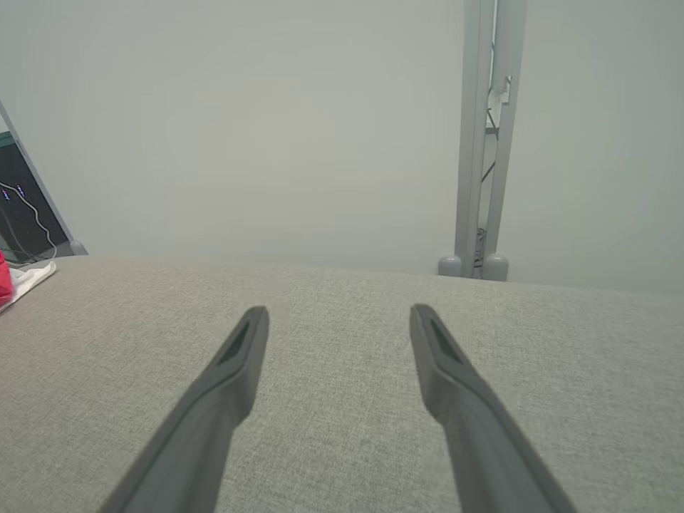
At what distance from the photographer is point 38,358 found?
26.3 cm

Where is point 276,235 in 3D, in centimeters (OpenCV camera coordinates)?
(-13.1, -4.1, 69.6)

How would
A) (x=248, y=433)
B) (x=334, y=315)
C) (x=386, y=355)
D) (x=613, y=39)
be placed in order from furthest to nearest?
(x=613, y=39) → (x=334, y=315) → (x=386, y=355) → (x=248, y=433)

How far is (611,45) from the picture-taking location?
0.425 meters

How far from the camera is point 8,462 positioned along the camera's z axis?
7.03 inches

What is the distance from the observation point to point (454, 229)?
1.904 feet

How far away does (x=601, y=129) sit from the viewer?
1.520ft

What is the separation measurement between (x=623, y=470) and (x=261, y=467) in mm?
166

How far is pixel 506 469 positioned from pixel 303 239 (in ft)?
2.083

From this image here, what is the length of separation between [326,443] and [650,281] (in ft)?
1.915

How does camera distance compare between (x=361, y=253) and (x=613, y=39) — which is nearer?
(x=613, y=39)

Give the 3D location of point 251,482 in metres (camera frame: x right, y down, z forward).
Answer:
(-0.043, 0.107, 0.156)

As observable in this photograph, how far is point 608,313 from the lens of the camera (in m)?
0.252

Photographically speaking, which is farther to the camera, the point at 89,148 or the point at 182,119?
the point at 89,148

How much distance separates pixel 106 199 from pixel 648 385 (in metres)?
0.960

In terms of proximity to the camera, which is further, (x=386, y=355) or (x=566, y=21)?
(x=566, y=21)

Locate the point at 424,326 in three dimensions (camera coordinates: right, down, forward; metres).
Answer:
(0.023, 0.019, 0.096)

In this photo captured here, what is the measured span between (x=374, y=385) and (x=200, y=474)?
0.508ft

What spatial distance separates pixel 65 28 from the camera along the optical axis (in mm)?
636

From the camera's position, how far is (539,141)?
0.495 metres

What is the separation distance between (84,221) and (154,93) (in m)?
0.429

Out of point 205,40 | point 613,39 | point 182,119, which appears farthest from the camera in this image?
point 182,119

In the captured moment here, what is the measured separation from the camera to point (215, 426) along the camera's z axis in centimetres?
6.8
